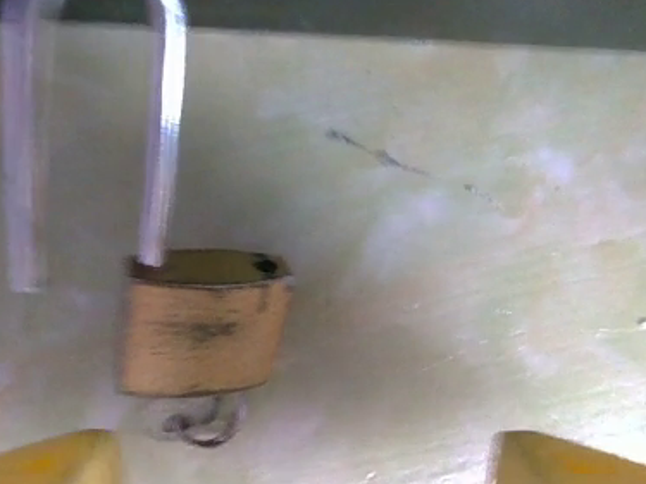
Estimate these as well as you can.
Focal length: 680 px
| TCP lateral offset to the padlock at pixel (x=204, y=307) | Left 2 centimeters |
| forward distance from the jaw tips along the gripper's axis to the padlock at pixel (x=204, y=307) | 3 centimeters |
